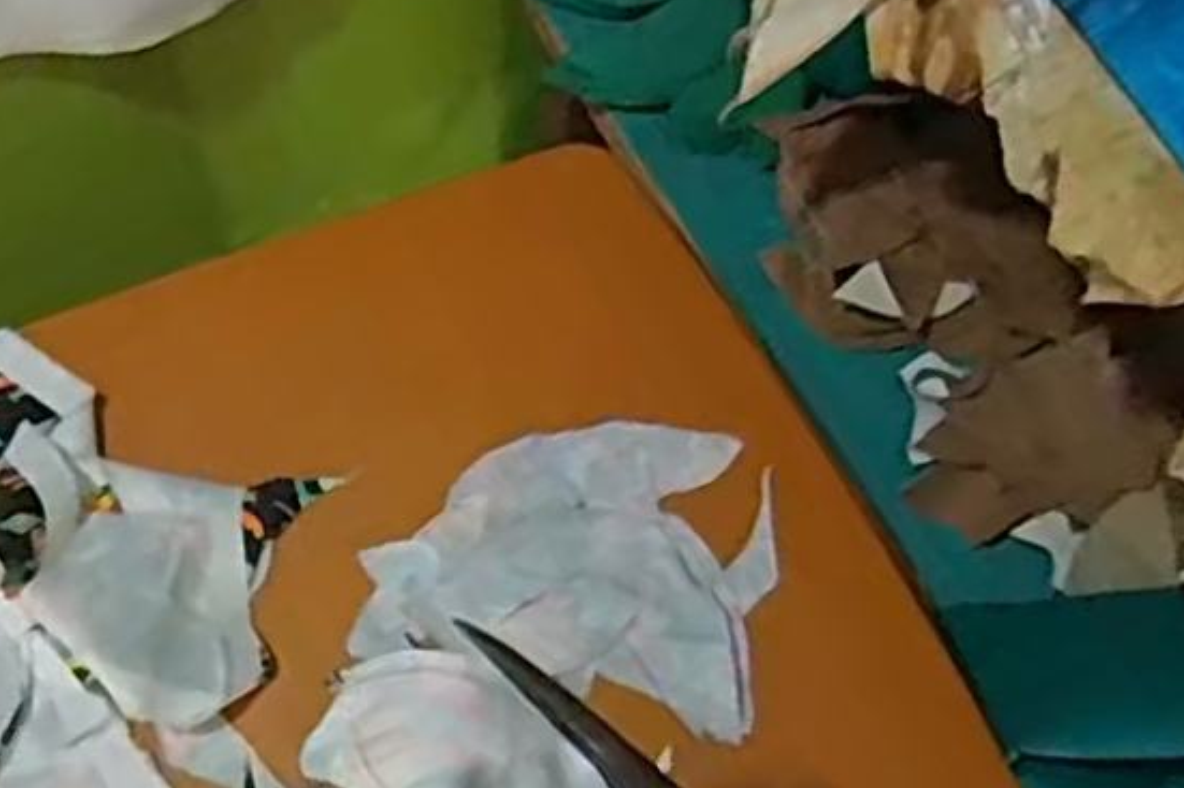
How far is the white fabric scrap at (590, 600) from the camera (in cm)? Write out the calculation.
Edge pixels: (361, 565), (778, 565)
True span ≈ 18.6 cm
Span in the image = 778 - 361 = 417 px
Focal length ≈ 1340 px
Distance = focal length · true span / span in the image = 1340 · 18.6 / 417 = 59.8 cm
